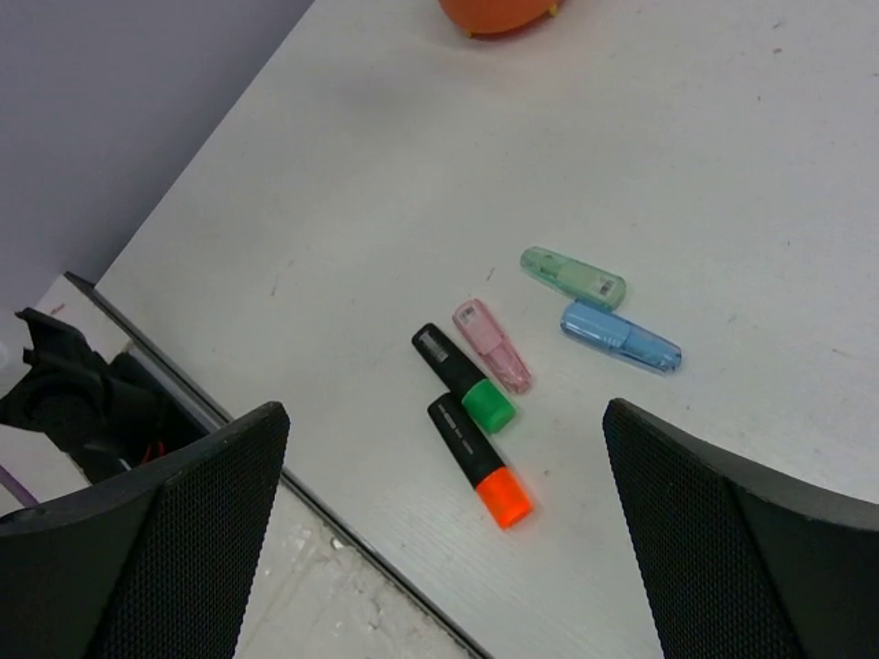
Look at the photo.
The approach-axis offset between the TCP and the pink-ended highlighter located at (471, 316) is 197 millimeters.
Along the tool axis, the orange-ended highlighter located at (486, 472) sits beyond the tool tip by 80 millimeters.
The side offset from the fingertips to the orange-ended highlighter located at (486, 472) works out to 26 millimeters right.
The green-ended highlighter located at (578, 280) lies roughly 268 millimeters from the fingertips.
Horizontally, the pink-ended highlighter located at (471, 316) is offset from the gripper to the right.
